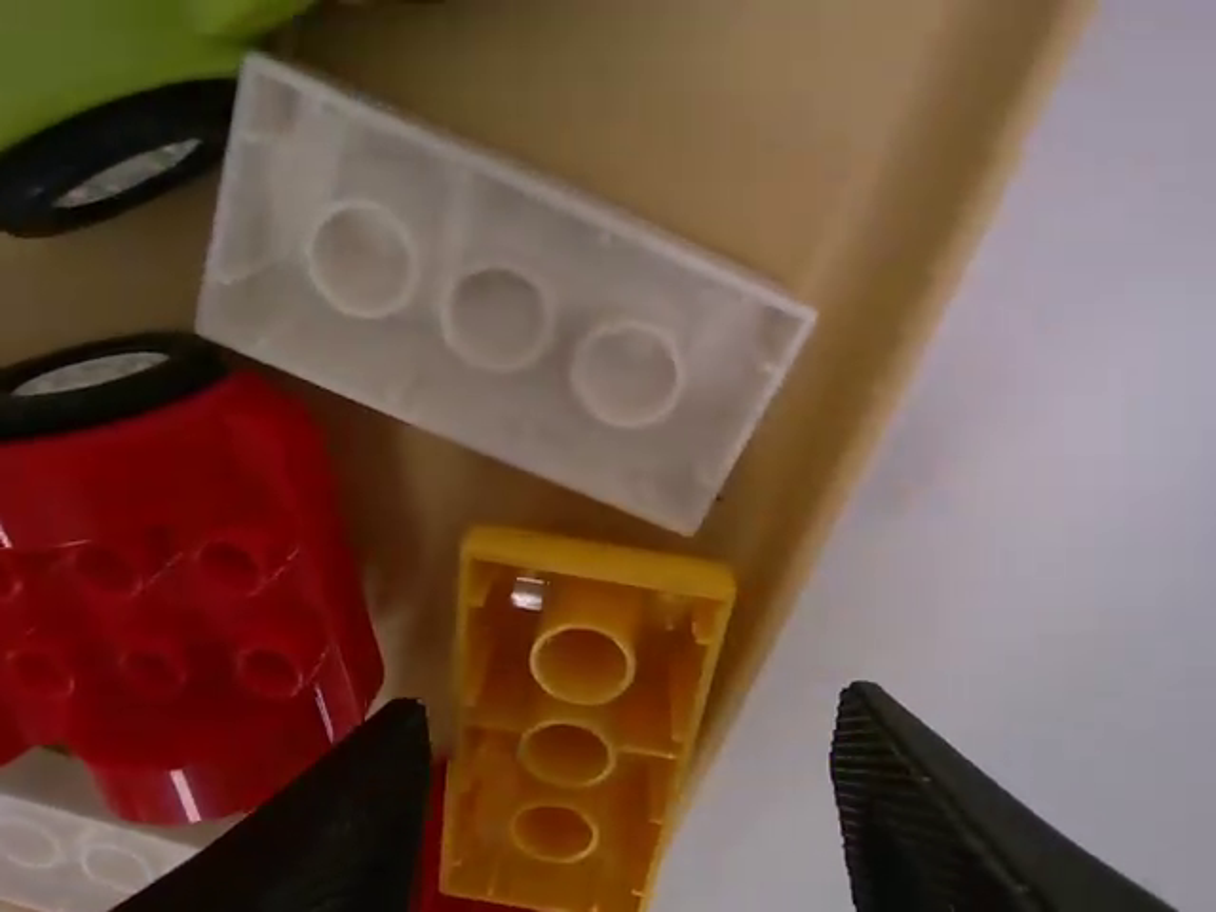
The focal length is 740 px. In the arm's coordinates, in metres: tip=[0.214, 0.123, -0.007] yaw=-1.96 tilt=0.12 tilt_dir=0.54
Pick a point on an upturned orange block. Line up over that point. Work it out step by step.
Upturned orange block: pixel (565, 755)
Going straight down, the gripper lands at: (632, 699)
Gap right in the image ≈ -0.009 m
Gap up in the image ≈ -0.011 m
Image right, in the arm's axes = (cos(yaw), sin(yaw)) = (cos(-1.96), sin(-1.96)) = (-0.379, -0.925)
Image up, in the arm's axes = (-sin(yaw), cos(yaw)) = (0.925, -0.379)
Move = gap right × image right + gap up × image up = -0.009 × (-0.379, -0.925) + (-0.011) × (0.925, -0.379) = (-0.007, 0.012) m
Goal = tip + move = (0.214, 0.123) + (-0.007, 0.012) = (0.207, 0.135) m
Distance to move = √((-0.007)² + 0.012²) = 0.014 m
Lined up before the move (within 0.02 m)? 0.014 < 0.02, so yes
